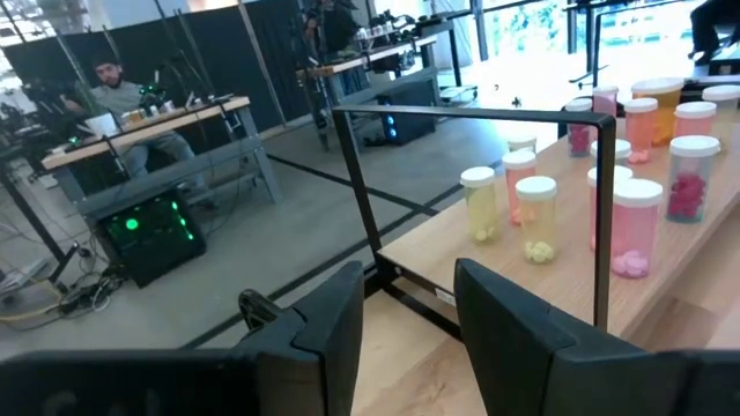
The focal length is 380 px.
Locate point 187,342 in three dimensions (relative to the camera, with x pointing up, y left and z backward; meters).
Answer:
(-0.599, 0.850, -1.700)

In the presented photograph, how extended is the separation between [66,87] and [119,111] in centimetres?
39.1

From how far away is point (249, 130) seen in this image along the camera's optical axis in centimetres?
284.8

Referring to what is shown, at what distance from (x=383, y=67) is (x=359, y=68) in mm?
236

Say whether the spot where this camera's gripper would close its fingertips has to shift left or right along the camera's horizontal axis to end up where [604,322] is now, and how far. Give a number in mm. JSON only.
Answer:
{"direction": "right", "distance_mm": 107}

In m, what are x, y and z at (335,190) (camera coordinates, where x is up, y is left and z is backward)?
(0.170, 0.298, -2.955)

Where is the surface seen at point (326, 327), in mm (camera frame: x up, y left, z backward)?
(-21, 8, -66)

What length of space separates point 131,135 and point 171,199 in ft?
1.575

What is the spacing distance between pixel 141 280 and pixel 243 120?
1.301 m

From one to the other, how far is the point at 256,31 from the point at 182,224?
95.00 inches

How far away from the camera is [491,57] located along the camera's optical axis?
403.9cm

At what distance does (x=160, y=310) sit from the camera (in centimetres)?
201.1

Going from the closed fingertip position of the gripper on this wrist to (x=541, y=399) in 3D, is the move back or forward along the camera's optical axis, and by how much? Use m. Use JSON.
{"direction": "back", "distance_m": 0.049}

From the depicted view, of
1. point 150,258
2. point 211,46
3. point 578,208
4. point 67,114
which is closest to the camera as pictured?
point 578,208

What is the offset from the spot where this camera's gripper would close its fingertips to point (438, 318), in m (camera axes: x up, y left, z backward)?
(-0.073, -0.046, -0.215)

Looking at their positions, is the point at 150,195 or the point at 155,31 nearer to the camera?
the point at 150,195

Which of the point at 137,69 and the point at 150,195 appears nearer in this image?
the point at 150,195

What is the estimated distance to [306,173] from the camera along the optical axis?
3493mm

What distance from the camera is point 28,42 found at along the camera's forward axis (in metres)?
2.847

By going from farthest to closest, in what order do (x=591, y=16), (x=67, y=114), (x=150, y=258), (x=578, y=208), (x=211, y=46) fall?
(x=211, y=46), (x=591, y=16), (x=67, y=114), (x=150, y=258), (x=578, y=208)

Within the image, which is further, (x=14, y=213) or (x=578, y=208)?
(x=14, y=213)

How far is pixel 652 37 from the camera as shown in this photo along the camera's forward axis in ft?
9.269

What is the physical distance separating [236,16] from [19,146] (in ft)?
7.215

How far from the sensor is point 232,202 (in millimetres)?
3257

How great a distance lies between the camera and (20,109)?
8.946 ft

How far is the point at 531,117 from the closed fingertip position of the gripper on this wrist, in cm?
10.5

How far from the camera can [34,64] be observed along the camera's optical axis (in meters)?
2.868
